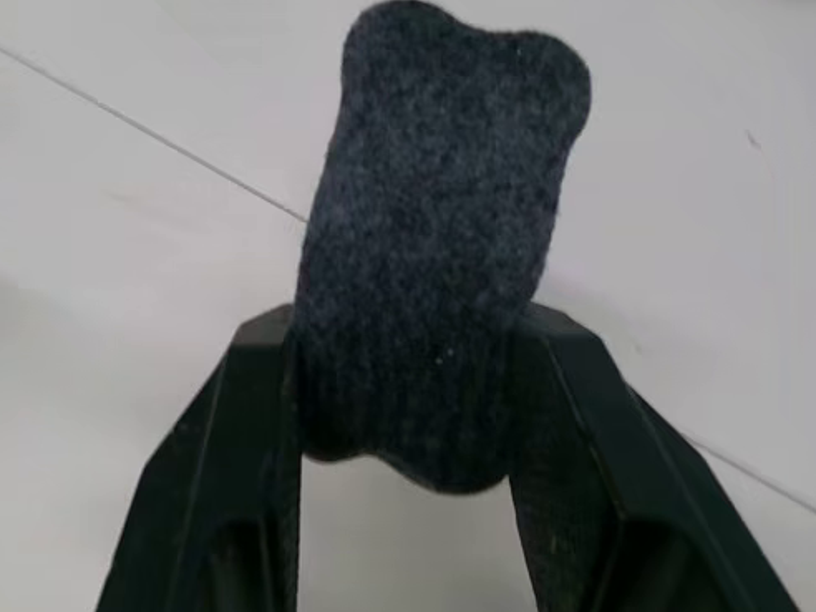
Confirm or deny: the dark felt block is wider than 2.1cm. True or false? true
How long is the dark felt block please in centimeters? A rough figure will do. Just the number. 6
distance from camera to the dark felt block in centimeters? A rough figure will do. Just the number. 9
